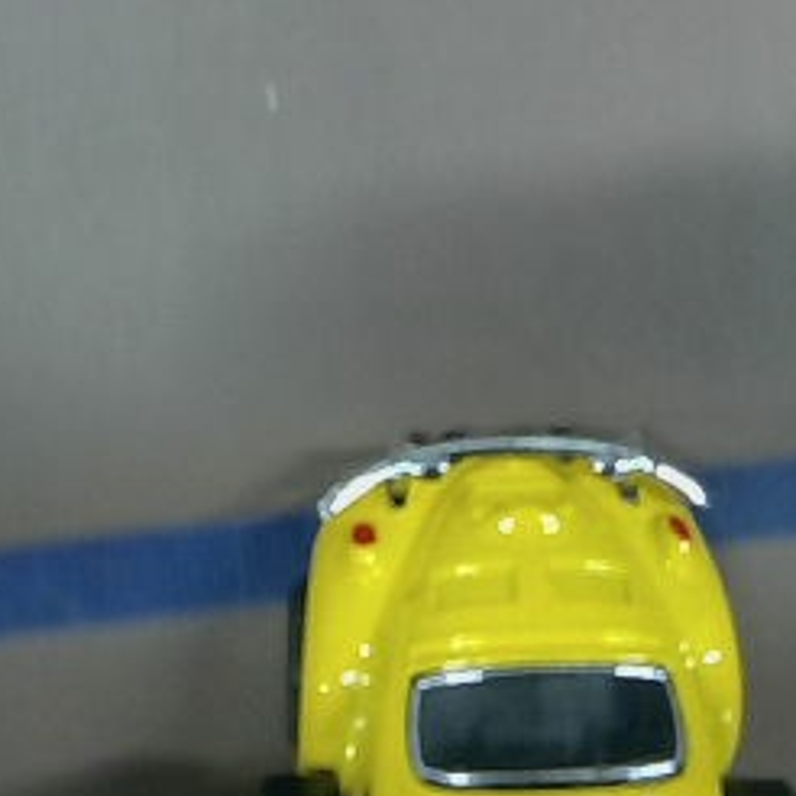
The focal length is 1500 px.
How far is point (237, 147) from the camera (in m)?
0.160
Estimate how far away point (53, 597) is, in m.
0.165
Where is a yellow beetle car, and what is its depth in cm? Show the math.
Pixel: (519, 648)
Edges: (302, 768), (726, 768)
Apparent size = 726 − 302 = 424 px
Actual size ≈ 4.1 cm
Distance from the camera = focal length × actual size / apparent size = 1500 × 4.1 / 424 = 14.5 cm
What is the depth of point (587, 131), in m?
0.163
